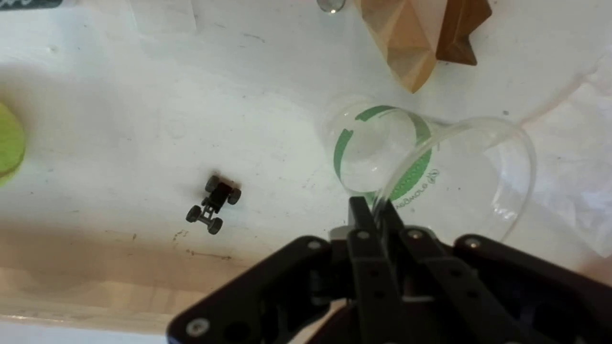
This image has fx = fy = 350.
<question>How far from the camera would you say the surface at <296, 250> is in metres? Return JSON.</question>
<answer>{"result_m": 0.118}</answer>
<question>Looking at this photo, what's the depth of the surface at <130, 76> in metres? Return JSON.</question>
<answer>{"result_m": 0.223}</answer>
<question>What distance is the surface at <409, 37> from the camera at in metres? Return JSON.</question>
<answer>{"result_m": 0.212}</answer>
